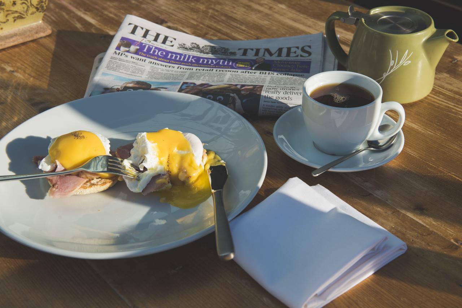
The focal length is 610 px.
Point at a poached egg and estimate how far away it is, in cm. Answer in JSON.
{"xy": [173, 164], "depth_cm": 65.0}
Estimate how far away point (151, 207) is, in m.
0.63
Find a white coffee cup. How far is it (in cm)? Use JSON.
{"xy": [346, 119], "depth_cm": 65.8}
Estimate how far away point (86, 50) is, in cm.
92.7
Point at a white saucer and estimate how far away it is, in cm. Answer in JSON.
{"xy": [316, 158], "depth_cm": 69.6}
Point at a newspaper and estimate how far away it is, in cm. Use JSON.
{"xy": [212, 66], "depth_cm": 86.7}
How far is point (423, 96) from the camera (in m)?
0.78
